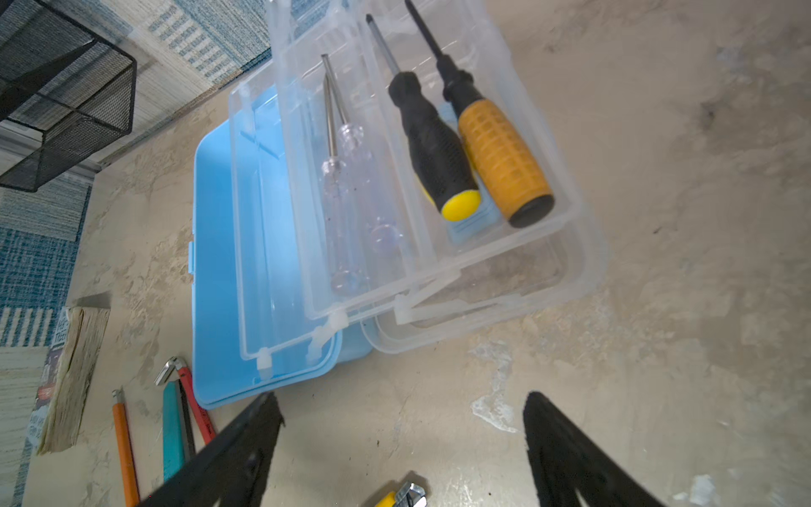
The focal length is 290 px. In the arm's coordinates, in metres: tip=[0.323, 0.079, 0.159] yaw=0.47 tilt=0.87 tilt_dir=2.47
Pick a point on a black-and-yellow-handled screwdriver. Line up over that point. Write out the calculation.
Black-and-yellow-handled screwdriver: pixel (502, 159)
Spot straight below the gripper: (480, 373)
Offset right in the picture ≈ 0.041 m
Offset up in the picture ≈ 0.086 m
Picture right, in the arm's axes = (cos(yaw), sin(yaw)) = (cos(0.47), sin(0.47)) = (0.892, 0.453)
Picture up, in the arm's axes = (-sin(yaw), cos(yaw)) = (-0.453, 0.892)
Move = offset right × picture right + offset up × picture up = 0.041 × (0.892, 0.453) + 0.086 × (-0.453, 0.892) = (-0.002, 0.095) m
Target = tip + move = (0.323, 0.079) + (-0.002, 0.095) = (0.321, 0.174) m
Distance to move = √((-0.002)² + 0.095²) = 0.095 m
Lined up to begin with (within 0.02 m)? 0.095 ≥ 0.02, so no
